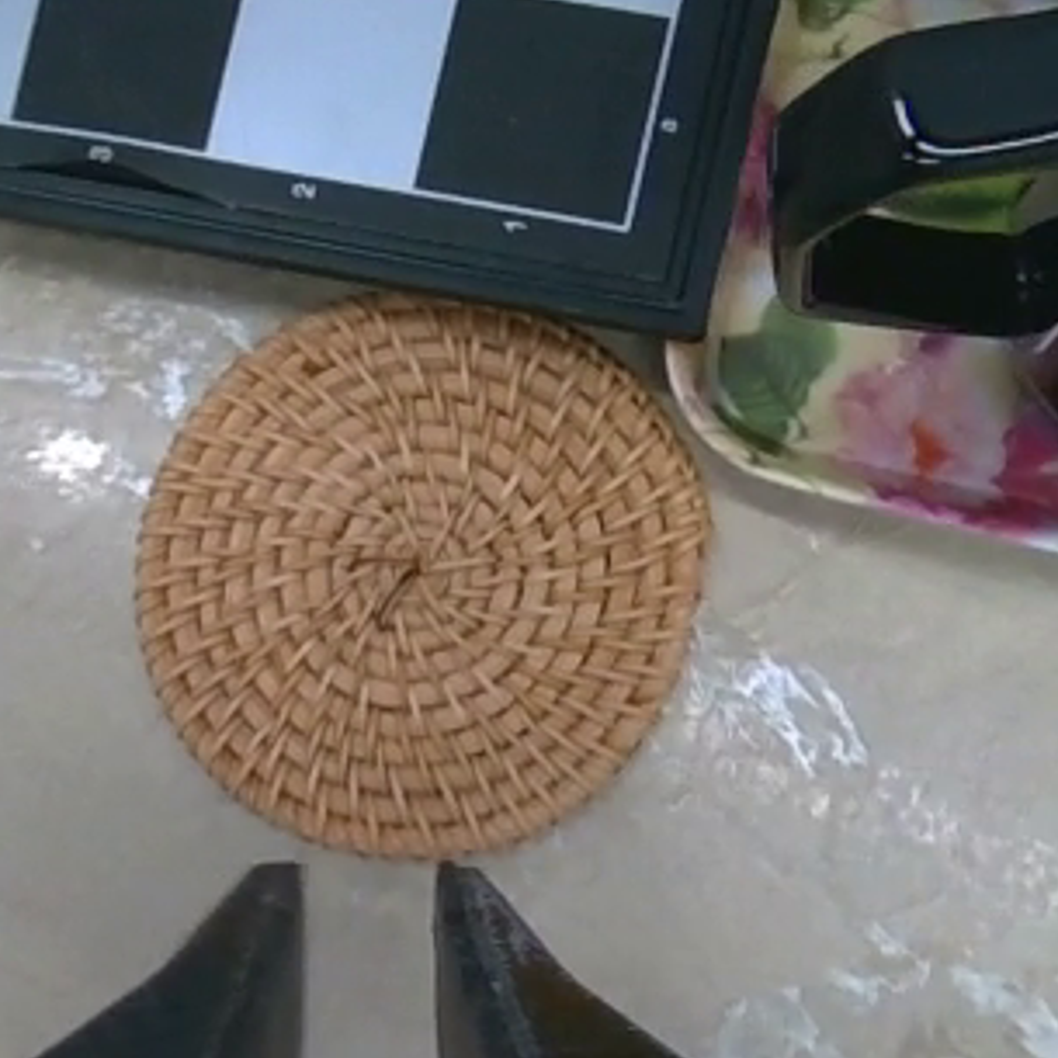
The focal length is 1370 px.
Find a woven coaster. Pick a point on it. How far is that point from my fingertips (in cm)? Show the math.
Where the fingertips would meet: at (365, 897), depth: about 14.9 cm
Woven coaster: at (424, 563), depth: about 23.3 cm
Forward = object depth - fingertip depth = 23.3 - 14.9 = 8.4 cm
Right of the fingertips: about 0.9 cm
Down from the fingertips: about -4.7 cm
Distance = sqrt(forward^2 + right^2 + down^2) = sqrt(8.4^2 + 0.9^2 + (-4.7)^2) = 9.7 cm
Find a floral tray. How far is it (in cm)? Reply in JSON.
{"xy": [879, 417], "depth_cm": 22.8}
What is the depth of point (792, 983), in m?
0.228
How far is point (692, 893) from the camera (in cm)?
23.1
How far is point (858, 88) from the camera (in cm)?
13.6
